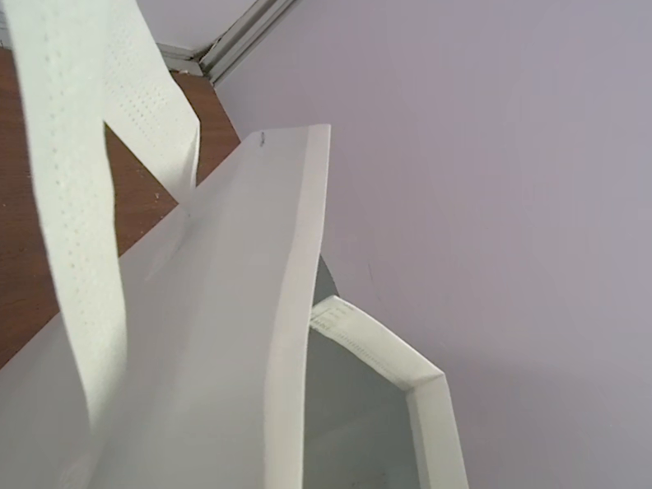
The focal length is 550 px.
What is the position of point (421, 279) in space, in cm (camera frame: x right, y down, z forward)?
(12.1, 4.8, 73.2)

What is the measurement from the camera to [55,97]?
96 millimetres

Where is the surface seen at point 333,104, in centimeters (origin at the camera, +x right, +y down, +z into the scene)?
(0.6, -16.8, 76.3)

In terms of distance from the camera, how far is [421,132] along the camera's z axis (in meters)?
0.715

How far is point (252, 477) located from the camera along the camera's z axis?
0.362 ft

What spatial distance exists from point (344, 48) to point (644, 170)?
368 mm

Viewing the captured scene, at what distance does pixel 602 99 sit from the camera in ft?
2.052

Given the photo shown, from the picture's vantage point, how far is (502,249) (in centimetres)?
68.4

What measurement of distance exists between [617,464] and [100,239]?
685 mm

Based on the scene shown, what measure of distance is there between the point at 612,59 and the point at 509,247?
20.2cm

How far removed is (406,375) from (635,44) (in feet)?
1.481

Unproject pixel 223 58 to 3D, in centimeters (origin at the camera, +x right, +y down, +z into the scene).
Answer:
(-14.9, -23.9, 80.4)

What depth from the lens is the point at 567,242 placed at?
0.650m

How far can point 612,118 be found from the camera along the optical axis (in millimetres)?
622

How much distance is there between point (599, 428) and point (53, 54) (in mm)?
697

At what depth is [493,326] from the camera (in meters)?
0.695

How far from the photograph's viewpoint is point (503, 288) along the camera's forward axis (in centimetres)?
68.5

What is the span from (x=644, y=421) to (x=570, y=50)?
379mm
